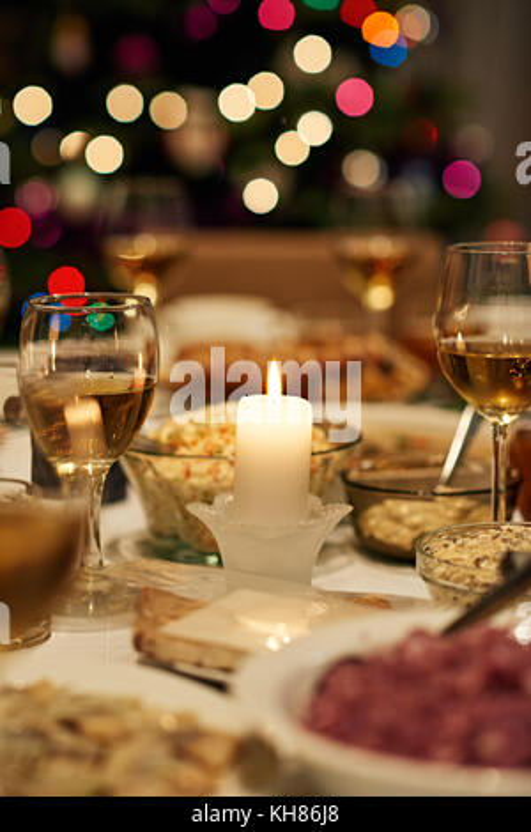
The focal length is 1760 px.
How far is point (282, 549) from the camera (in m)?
1.103
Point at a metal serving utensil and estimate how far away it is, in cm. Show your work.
Location: (459, 446)
Endpoints: (436, 493), (473, 408)
Apparent span = √((473 − 436)² + (493 − 408)²) = 93 px
Physical span ≈ 6.8 cm
Distance from the camera = focal length × physical span / apparent span = 1760 × 6.8 / 93 = 128.7 cm
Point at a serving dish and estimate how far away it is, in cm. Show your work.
Location: (415, 500)
Endpoints: (353, 507), (517, 485)
Apparent span = √((517 − 353)² + (507 − 485)²) = 165 px
Physical span ≈ 11.2 cm
Distance from the camera = focal length × physical span / apparent span = 1760 × 11.2 / 165 = 119.5 cm
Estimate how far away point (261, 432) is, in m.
1.113
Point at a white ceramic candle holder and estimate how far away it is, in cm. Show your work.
Location: (269, 539)
Endpoints: (188, 508), (323, 542)
Apparent span = √((323 − 188)² + (542 − 508)²) = 139 px
Physical span ≈ 8.7 cm
Distance from the camera = focal length × physical span / apparent span = 1760 × 8.7 / 139 = 110.2 cm
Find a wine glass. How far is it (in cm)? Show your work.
Location: (87, 409)
Endpoints: (87, 296), (91, 615)
Apparent span = √((91 − 87)² + (615 − 296)²) = 319 px
Physical span ≈ 19.9 cm
Distance from the camera = focal length × physical span / apparent span = 1760 × 19.9 / 319 = 109.8 cm
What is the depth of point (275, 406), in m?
1.118
